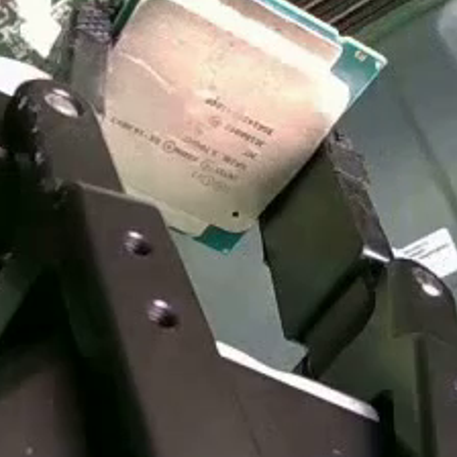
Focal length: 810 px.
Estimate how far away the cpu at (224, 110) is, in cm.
15.3
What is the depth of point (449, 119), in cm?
25.2
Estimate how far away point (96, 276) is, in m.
0.081
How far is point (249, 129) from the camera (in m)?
0.150
